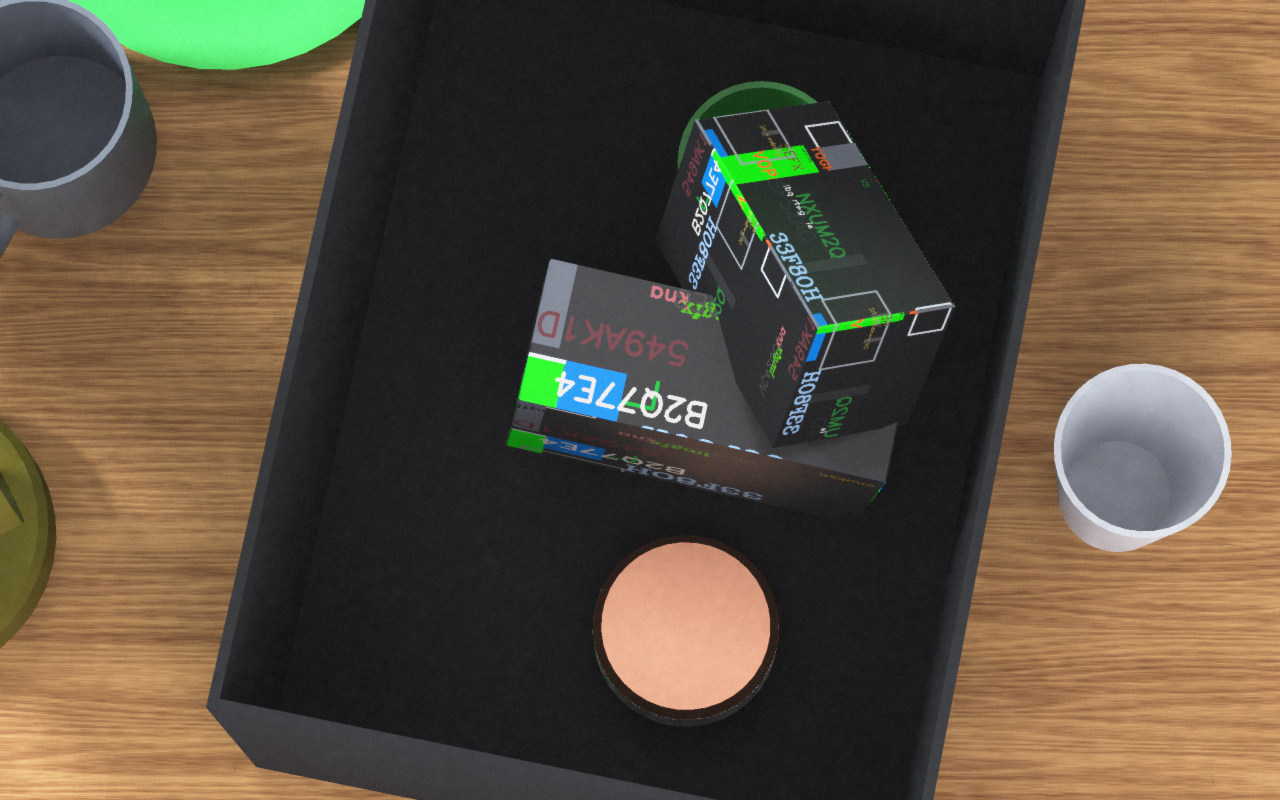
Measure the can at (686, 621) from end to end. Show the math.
Physical size ≈ 8.7 cm
Opposite edges: (686, 535), (686, 726)
Size in the image = 726 - 535 = 191 px
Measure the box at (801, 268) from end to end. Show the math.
Physical size ≈ 15.2 cm
Opposite edges: (716, 117), (890, 424)
Size in the image = √((890 - 716)² + (424 - 117)²) = 353 px
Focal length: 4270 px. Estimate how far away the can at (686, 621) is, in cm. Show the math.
Depth = focal length × physical size / size in the image = 4270 × 8.7 / 191 = 194.5 cm
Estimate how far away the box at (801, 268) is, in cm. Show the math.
Depth = focal length × physical size / size in the image = 4270 × 15.2 / 353 = 183.9 cm
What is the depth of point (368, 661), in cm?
197.7
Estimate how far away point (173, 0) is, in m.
2.03
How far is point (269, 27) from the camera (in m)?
2.03
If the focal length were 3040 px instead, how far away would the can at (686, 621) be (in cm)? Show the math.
Depth = focal length × physical size / size in the image = 3040 × 8.7 / 191 = 138.5 cm
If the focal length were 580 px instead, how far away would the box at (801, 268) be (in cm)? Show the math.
Depth = focal length × physical size / size in the image = 580 × 15.2 / 353 = 25.0 cm
